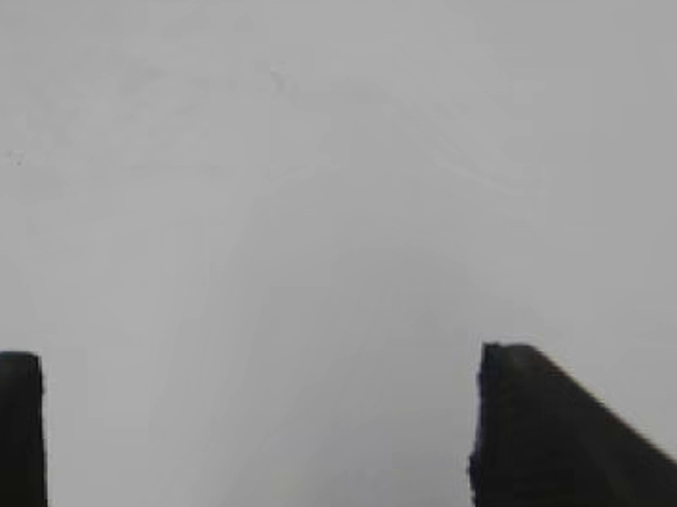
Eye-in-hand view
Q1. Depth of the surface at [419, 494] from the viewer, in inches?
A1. about 13.9 inches

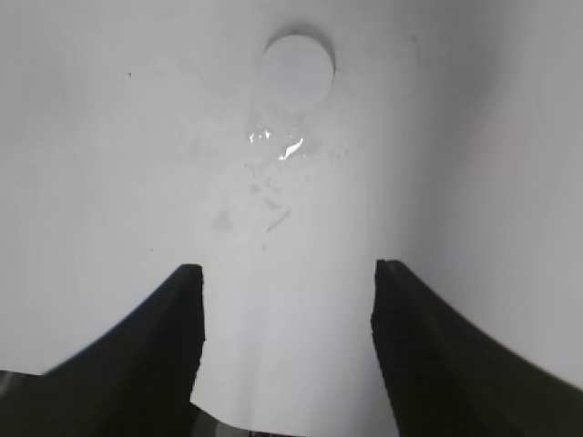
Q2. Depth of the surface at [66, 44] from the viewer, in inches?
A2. about 9.5 inches

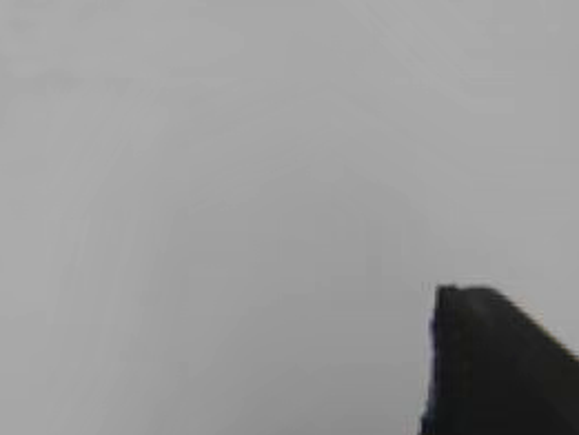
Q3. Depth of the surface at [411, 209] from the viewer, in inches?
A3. about 16.2 inches

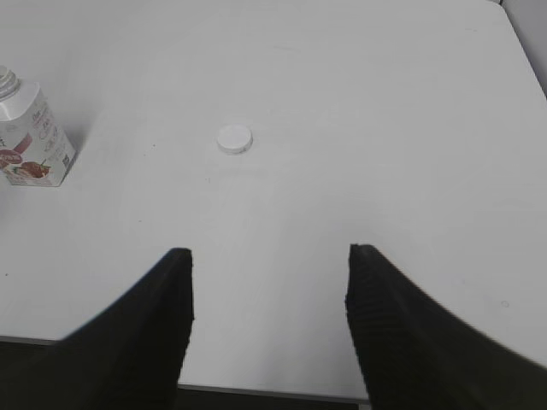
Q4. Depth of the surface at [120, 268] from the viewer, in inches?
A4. about 15.0 inches

